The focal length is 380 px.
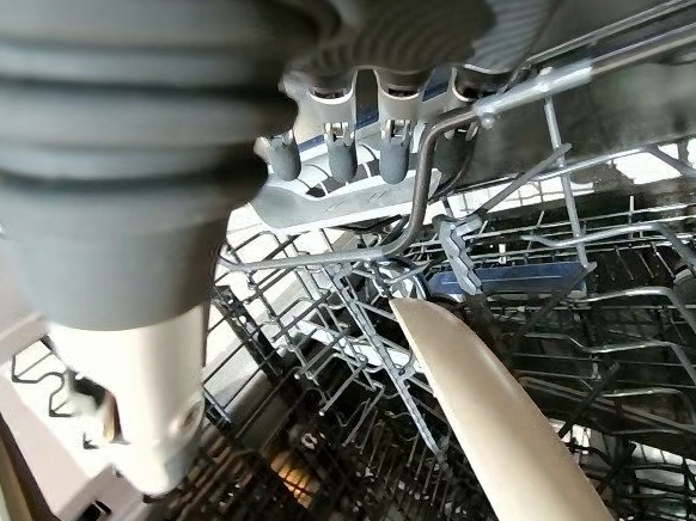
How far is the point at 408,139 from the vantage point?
16.7cm

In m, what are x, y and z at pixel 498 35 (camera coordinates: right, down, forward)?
(0.031, -0.047, 0.081)

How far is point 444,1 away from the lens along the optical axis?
6.9 cm

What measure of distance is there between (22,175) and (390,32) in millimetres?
64

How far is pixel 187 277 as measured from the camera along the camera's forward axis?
6.4 cm

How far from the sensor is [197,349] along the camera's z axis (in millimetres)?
82

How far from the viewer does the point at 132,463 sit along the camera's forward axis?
0.093 metres

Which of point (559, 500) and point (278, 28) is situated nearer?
point (278, 28)

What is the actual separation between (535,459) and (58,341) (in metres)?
0.132

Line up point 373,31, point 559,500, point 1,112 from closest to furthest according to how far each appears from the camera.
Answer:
point 1,112, point 373,31, point 559,500

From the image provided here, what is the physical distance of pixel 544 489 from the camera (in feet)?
0.371

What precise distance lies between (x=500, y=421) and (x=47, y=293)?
130 millimetres

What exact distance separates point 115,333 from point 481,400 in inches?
4.62

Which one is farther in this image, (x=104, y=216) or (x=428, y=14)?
(x=428, y=14)

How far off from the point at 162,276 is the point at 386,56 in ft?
0.207

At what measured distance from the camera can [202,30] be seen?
0.146ft

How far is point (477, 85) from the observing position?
121 millimetres

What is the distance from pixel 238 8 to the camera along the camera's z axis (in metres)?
0.045

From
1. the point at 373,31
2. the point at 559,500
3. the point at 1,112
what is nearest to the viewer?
the point at 1,112

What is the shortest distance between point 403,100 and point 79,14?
4.37 inches

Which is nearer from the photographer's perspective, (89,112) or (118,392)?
(89,112)

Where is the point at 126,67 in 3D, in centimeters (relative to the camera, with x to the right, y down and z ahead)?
(-2.6, -2.2, 4.5)

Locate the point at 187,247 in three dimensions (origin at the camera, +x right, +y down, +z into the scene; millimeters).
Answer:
(-26, -2, 60)
